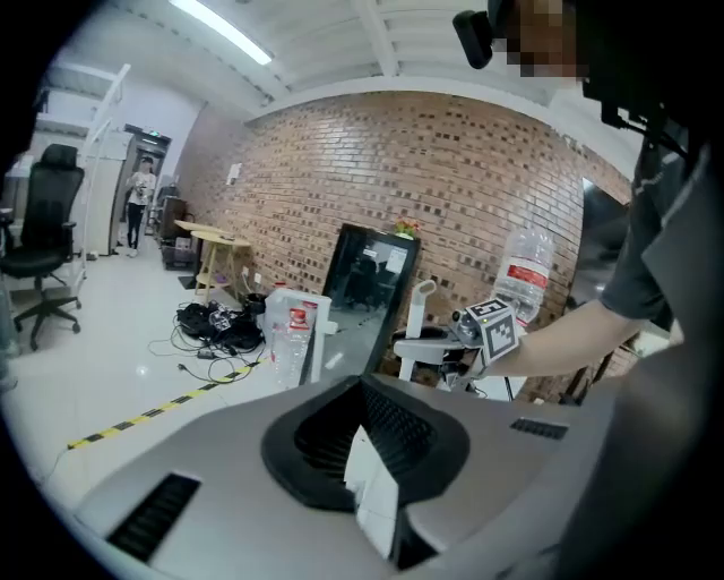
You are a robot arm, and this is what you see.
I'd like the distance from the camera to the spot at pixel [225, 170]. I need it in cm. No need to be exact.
212 centimeters

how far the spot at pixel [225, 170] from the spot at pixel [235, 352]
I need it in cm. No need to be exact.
297 centimeters

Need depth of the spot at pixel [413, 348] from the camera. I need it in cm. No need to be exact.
24 centimeters

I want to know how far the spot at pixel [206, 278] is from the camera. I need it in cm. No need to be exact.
148 centimeters

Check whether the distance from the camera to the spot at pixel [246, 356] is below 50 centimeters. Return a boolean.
false

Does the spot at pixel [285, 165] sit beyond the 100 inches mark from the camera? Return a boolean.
false

